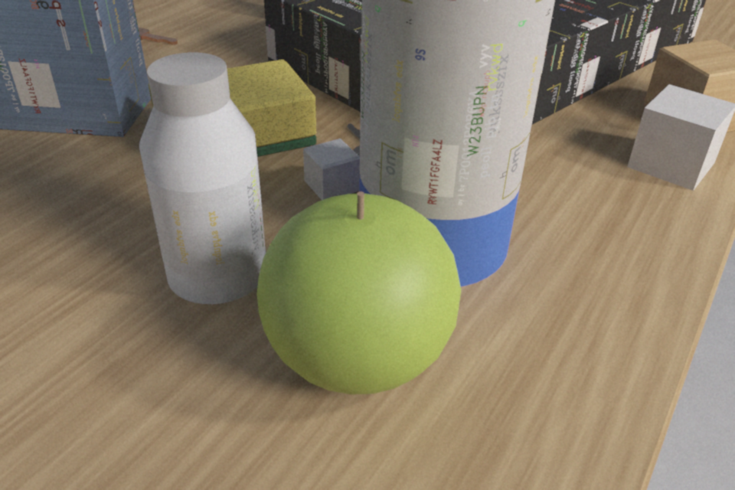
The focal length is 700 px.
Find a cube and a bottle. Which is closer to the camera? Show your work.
Cube: pixel (681, 135), depth ≈ 38.5 cm
Bottle: pixel (202, 181), depth ≈ 27.4 cm
Compare the depths: 27.4 < 38.5
Closer to the camera: bottle
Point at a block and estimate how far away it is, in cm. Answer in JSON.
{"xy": [331, 169], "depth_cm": 36.8}
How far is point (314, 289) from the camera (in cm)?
23.5
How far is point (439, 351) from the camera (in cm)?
25.6
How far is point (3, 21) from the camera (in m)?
0.389
